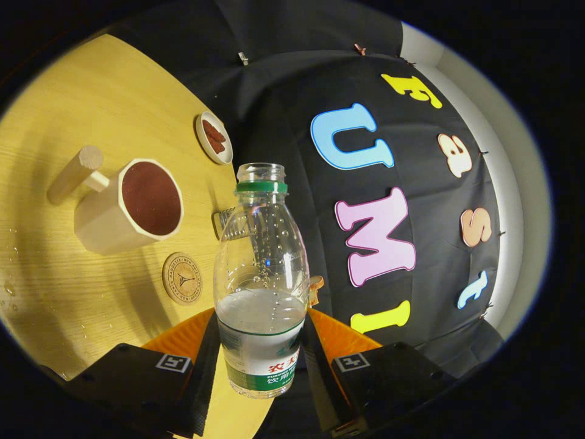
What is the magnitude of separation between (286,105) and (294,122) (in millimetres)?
112

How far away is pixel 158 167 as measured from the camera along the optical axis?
16.9 cm

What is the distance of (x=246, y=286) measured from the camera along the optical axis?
0.096 meters

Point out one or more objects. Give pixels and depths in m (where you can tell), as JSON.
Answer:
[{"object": "coaster", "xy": [182, 278], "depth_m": 0.264}, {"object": "tabletop", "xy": [50, 110]}, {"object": "cup", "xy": [130, 207]}, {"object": "bottle", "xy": [262, 280], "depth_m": 0.097}, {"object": "small dish", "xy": [214, 138], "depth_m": 0.592}]

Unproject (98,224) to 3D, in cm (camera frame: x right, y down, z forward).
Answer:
(-16.4, 0.3, 11.0)

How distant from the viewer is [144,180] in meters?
0.162

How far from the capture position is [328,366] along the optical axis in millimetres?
67

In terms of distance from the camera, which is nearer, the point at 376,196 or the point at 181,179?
the point at 181,179

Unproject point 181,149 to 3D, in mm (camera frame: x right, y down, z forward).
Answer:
(-273, -208, 420)

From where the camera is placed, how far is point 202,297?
28.5cm

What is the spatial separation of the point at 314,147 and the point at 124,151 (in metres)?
0.620

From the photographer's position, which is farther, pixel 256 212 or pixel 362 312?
pixel 362 312

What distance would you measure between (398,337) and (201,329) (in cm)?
96.3

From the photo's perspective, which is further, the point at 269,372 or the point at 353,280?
the point at 353,280

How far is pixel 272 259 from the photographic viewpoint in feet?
0.326

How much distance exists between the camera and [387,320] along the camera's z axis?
669 millimetres

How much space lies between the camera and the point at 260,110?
2.410 feet

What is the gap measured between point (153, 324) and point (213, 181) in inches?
18.49
